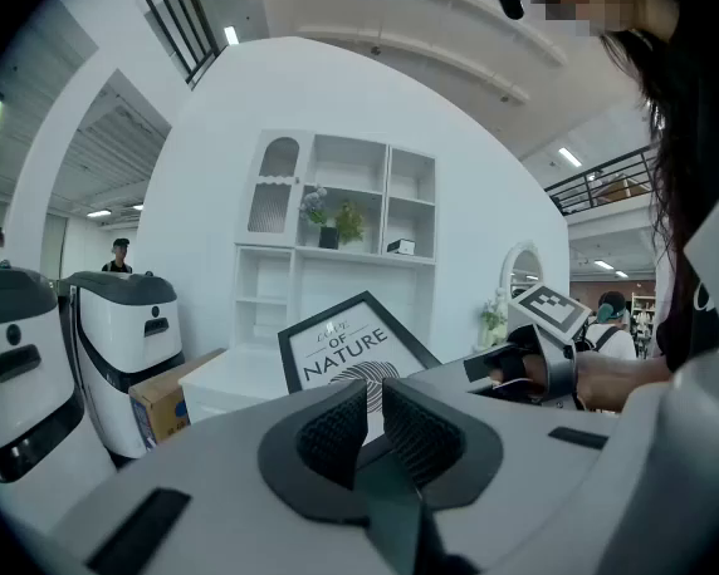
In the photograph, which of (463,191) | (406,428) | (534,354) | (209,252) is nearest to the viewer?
(406,428)

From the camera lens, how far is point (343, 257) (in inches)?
40.60

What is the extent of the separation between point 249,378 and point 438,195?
1246 mm

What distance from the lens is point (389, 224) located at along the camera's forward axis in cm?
114.7

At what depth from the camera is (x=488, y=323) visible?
1.181 m

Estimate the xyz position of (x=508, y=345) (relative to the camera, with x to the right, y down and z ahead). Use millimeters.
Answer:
(120, 47, 125)

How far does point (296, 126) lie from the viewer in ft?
3.664

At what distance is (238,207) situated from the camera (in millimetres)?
1089

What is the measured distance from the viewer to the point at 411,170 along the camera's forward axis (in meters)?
1.085

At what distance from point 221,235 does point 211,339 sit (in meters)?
0.679

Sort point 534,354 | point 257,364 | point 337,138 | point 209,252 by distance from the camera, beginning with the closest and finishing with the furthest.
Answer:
1. point 534,354
2. point 257,364
3. point 337,138
4. point 209,252

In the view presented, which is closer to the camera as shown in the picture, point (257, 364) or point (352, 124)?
point (257, 364)

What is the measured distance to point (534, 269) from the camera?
131.7 cm

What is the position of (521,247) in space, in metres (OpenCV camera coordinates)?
(1.331, -0.335, 1.261)

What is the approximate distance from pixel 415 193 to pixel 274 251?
95.7 centimetres

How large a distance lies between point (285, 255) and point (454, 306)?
44.74 inches

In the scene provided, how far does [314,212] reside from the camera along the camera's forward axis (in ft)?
2.829

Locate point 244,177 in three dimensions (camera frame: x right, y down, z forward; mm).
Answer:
(-785, -746, 1089)

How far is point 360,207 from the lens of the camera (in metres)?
1.049

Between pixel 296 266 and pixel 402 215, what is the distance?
69.6cm

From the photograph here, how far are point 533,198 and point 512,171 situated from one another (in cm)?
35.5

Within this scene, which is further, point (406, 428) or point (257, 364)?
point (257, 364)
